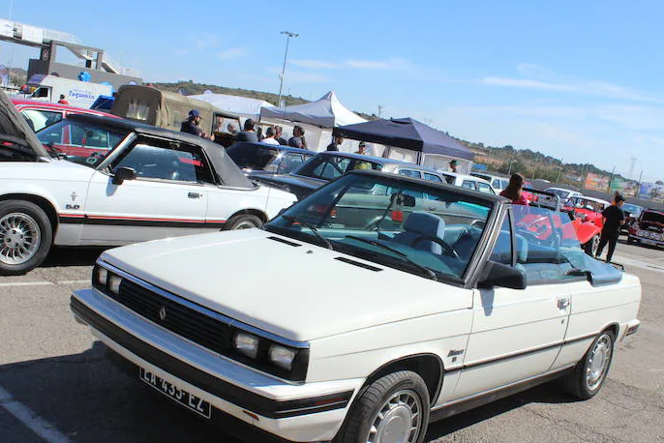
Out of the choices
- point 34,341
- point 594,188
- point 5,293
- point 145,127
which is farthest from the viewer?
point 594,188

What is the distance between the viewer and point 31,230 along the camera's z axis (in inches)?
258

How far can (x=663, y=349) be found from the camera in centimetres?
792

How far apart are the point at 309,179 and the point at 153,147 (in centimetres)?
413

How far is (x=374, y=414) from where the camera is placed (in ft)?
10.5

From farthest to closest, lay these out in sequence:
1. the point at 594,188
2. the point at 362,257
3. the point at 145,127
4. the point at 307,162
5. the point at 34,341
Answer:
1. the point at 594,188
2. the point at 307,162
3. the point at 145,127
4. the point at 34,341
5. the point at 362,257

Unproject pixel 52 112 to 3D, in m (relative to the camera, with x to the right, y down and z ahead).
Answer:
(-4.60, -1.79, 11.37)

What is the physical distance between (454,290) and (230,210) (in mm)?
4610

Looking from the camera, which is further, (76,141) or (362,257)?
(76,141)

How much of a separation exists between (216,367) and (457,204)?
2.02 m

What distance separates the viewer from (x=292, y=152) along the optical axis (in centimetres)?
1280

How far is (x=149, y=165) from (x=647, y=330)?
6.79m

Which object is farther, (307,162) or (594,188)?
(594,188)

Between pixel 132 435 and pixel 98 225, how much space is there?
368 cm

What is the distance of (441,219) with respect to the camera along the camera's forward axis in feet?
13.8

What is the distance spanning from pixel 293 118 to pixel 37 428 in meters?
24.5

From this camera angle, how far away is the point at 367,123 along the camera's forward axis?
66.5 feet

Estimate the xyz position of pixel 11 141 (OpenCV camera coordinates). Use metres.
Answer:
(-3.27, -0.81, 7.04)

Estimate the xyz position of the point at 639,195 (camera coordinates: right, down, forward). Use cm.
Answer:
(2655, -223, 5684)

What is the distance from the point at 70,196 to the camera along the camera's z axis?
21.9 feet

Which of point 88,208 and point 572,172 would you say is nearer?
point 88,208

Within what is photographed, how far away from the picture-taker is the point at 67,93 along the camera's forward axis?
35.7 m

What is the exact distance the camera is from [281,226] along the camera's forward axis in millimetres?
4566
